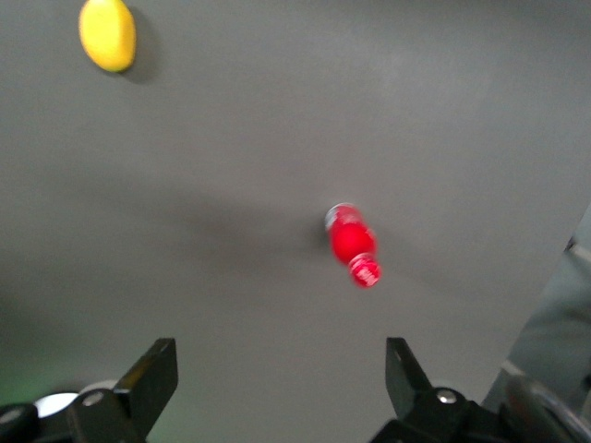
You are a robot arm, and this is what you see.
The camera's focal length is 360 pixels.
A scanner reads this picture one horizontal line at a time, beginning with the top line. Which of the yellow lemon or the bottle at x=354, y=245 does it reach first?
the yellow lemon

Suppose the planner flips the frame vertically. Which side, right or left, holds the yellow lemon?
left

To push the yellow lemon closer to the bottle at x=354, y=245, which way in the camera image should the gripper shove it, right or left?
right

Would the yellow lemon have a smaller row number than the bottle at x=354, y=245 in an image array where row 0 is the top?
yes

